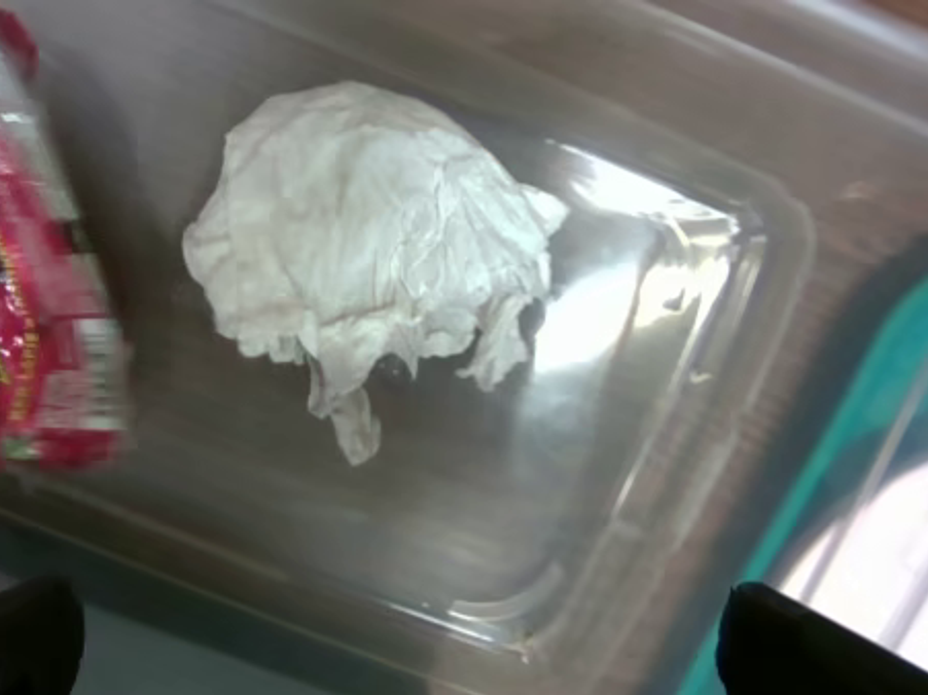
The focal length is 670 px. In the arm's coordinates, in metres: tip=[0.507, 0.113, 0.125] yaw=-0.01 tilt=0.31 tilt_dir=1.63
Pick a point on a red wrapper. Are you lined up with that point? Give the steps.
Red wrapper: pixel (23, 338)
Where the gripper would land: (408, 419)
Gap right in the image ≈ -0.104 m
Gap up in the image ≈ 0.029 m
Image right, in the arm's axes = (cos(yaw), sin(yaw)) = (cos(-0.01), sin(-0.01)) = (1.000, -0.010)
Image up, in the arm's axes = (-sin(yaw), cos(yaw)) = (0.010, 1.000)
Move = gap right * image right + gap up * image up = -0.104 * (1.000, -0.010) + 0.029 * (0.010, 1.000) = (-0.104, 0.030) m
Target = tip + move = (0.507, 0.113) + (-0.104, 0.030) = (0.403, 0.143) m
Distance to move = sqrt((-0.104)^2 + 0.030^2) = 0.108 m
Lined up (within 0.02 m)? 0.108 >= 0.02, so no
